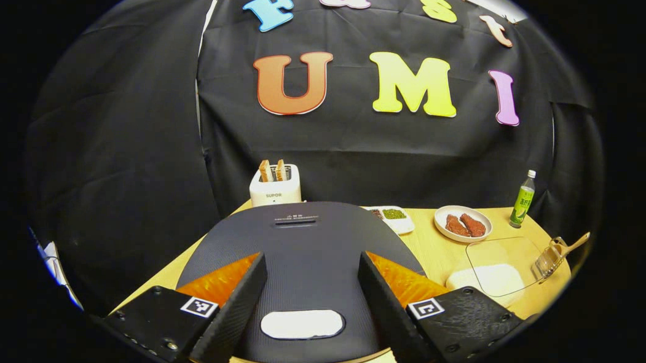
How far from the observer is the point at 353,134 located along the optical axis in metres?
0.72

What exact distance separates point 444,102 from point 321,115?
51.5 centimetres

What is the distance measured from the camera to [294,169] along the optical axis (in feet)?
2.02

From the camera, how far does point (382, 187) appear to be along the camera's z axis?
770 millimetres

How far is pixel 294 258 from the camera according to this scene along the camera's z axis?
0.533 feet

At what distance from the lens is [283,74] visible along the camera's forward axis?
26.47 inches

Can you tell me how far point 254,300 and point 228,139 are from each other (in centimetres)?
82.4

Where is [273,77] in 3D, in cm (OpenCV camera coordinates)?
(-20.1, -48.3, 68.0)

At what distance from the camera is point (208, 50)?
0.59 meters

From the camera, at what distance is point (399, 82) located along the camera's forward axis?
2.088 ft

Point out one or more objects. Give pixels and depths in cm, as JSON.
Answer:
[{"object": "closed rice cooker", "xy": [297, 243], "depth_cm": 18.4}]

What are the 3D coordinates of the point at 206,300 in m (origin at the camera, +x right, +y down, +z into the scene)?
(-0.062, 0.073, 0.072)

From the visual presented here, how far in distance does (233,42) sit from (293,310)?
1.03 m

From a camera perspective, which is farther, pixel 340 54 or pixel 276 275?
pixel 340 54

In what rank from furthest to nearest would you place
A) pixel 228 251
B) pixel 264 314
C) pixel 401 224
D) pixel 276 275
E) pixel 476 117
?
pixel 476 117
pixel 401 224
pixel 228 251
pixel 276 275
pixel 264 314

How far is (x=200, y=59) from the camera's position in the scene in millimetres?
593

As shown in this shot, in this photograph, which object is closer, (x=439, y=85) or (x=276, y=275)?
(x=276, y=275)

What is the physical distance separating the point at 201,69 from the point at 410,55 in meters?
0.92
